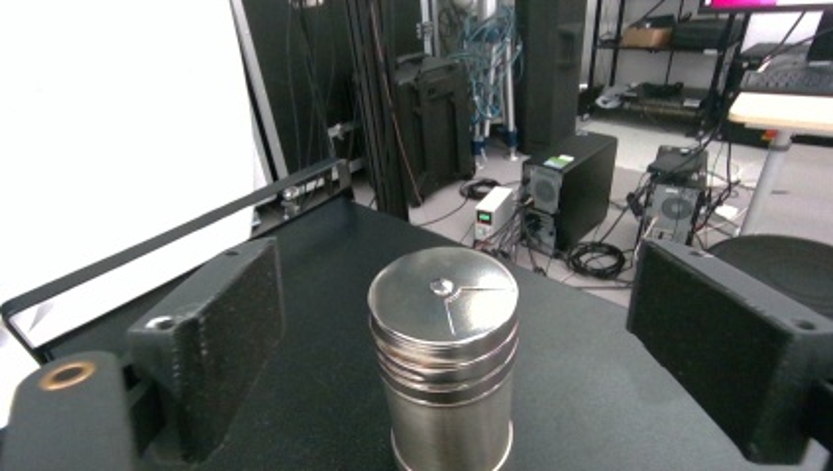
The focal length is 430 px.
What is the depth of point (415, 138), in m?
1.899
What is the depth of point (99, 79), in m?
1.315
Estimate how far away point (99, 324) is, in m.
0.233
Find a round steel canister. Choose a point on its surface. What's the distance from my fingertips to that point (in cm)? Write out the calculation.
Where the fingertips would meet: at (450, 266), depth ≈ 11.2 cm
Round steel canister: at (443, 293), depth ≈ 11.3 cm
Forward = object depth - fingertip depth = 11.3 - 11.2 = 0.1 cm
Right of the fingertips ≈ -0.2 cm
Down from the fingertips ≈ 0.7 cm
Straight-line distance = sqrt(forward^2 + right^2 + down^2) = sqrt(0.1^2 + (-0.2)^2 + 0.7^2) = 0.7 cm
